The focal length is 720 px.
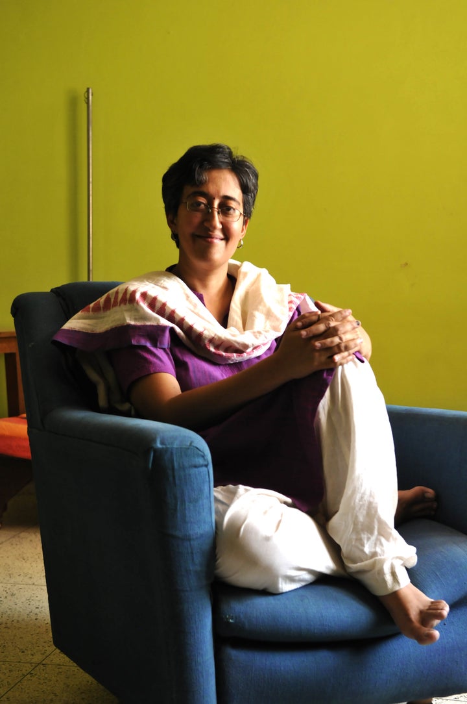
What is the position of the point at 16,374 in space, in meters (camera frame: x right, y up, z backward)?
(-0.94, -0.10, -3.11)

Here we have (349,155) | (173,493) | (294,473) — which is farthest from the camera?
(349,155)

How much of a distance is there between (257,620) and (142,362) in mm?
588

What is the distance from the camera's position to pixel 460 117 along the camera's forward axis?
115 inches

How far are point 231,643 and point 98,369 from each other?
2.15 ft

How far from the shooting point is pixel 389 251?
299 cm

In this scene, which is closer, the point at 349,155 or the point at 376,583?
the point at 376,583

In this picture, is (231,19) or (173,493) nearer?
(173,493)

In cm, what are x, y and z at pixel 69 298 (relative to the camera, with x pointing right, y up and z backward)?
(-39, 13, -170)

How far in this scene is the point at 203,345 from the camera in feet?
5.14

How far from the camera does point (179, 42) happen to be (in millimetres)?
3047

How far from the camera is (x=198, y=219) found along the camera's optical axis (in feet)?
5.52

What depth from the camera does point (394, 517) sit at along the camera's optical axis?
147 centimetres

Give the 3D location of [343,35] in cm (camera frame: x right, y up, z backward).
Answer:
(45, 130, -295)

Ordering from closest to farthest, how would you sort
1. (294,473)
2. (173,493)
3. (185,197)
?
(173,493)
(294,473)
(185,197)

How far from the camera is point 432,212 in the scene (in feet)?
9.70

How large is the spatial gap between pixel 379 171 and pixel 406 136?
0.17 metres

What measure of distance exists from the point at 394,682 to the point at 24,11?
3.03 metres

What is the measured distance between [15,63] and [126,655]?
271 centimetres

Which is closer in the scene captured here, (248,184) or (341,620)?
(341,620)

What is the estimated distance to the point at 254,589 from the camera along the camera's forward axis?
1149mm

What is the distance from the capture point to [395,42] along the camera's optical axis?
2.92 metres

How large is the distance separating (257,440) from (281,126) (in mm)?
1984
